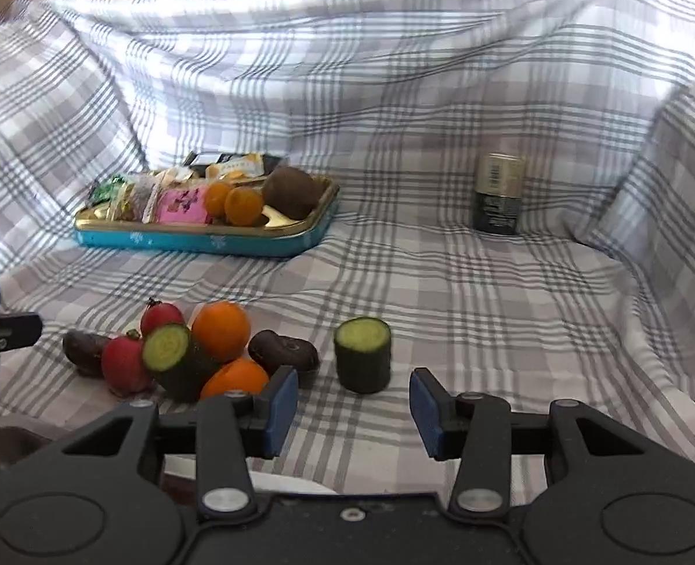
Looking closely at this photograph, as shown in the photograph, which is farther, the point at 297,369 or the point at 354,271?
the point at 354,271

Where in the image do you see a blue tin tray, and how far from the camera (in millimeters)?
(206, 240), 412 millimeters

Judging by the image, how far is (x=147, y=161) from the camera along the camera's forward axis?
23.87 inches

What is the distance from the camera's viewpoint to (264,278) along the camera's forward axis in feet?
1.251

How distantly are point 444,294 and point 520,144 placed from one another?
24.4 cm

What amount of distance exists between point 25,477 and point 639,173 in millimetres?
542

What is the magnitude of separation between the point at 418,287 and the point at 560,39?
339 millimetres

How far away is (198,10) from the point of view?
0.485 m

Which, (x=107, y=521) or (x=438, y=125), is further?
(x=438, y=125)

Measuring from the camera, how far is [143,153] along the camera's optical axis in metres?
0.602

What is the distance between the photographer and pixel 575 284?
385 mm

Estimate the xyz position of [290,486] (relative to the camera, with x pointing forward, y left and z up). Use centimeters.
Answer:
(18.8, 2.7, -9.6)

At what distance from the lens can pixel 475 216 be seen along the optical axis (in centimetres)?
50.0

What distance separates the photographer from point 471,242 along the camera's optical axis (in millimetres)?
457

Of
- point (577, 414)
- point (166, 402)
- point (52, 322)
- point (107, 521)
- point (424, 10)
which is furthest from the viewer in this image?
point (424, 10)

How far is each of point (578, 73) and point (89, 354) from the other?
1.795ft

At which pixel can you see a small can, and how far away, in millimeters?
[498,194], 480 millimeters

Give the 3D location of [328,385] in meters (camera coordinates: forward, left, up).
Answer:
(0.270, 0.012, -0.065)

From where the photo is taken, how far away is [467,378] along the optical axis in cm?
27.1
